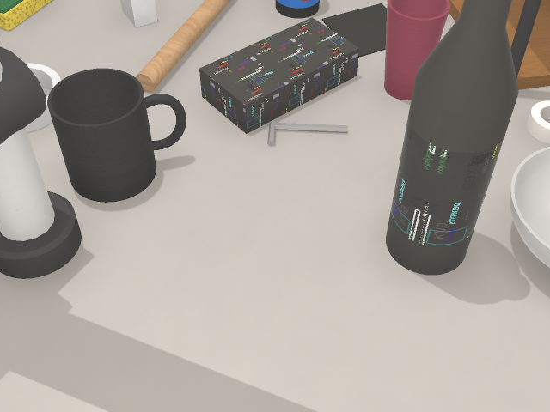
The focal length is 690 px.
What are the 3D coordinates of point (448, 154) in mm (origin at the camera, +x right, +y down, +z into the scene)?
(130, -38, 513)

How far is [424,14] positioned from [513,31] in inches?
6.53

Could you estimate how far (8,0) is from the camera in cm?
86.7

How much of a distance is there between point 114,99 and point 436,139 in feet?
1.10

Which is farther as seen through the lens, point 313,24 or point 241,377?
point 313,24

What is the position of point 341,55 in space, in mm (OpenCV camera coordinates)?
(75, -170, 778)

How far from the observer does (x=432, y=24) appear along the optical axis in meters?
0.71

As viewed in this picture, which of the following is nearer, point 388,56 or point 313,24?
point 388,56

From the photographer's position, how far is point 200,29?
85.4 cm

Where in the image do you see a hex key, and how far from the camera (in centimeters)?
(302, 128), 74.7 centimeters

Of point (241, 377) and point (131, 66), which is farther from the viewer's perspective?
point (131, 66)

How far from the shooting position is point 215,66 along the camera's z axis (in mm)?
762

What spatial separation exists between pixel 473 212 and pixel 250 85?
28.9 centimetres

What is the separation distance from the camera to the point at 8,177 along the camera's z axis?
1.795 feet

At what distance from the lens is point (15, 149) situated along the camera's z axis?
53.6 centimetres

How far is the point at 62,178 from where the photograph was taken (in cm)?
70.1

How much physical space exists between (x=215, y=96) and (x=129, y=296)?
0.26 m

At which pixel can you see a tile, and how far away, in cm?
(362, 27), 88.6 cm

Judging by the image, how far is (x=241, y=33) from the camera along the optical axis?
878mm
